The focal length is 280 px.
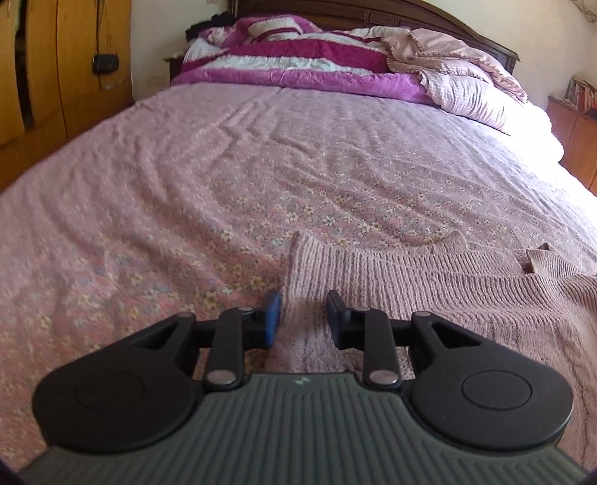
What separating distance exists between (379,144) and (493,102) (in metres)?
0.876

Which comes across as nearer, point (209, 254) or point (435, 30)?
point (209, 254)

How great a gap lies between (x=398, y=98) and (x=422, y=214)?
791mm

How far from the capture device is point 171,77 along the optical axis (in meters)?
1.468

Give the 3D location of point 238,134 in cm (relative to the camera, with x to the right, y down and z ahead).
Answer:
(-11.6, -17.1, 46.7)

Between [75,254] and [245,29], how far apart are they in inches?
66.07

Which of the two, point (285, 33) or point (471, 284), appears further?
point (285, 33)

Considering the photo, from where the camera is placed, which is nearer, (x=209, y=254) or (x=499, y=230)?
(x=209, y=254)

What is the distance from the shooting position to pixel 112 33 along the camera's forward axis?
1.318m

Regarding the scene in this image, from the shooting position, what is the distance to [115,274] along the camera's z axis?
0.184 meters

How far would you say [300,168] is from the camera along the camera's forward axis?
0.363 meters

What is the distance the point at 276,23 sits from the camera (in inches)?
48.64

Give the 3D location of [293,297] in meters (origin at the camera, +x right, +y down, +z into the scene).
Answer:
(-0.006, 0.038, 0.154)

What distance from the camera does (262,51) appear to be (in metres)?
1.240

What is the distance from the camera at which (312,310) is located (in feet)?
0.489

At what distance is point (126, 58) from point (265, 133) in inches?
85.55

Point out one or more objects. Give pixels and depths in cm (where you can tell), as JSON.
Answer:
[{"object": "comforter", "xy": [466, 85], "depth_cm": 86.0}, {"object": "wardrobe", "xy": [56, 75]}, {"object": "bedsheet", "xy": [224, 179], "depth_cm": 32.2}, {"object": "headboard", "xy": [447, 22], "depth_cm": 130.2}, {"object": "folded quilt", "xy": [298, 63]}]

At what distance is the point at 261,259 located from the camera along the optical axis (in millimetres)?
209
